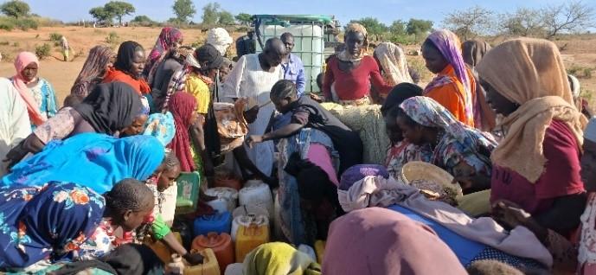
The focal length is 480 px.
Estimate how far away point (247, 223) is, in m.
4.121
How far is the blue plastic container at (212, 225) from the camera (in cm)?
423.4
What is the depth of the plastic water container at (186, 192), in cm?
430.1
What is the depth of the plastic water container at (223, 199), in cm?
464.8
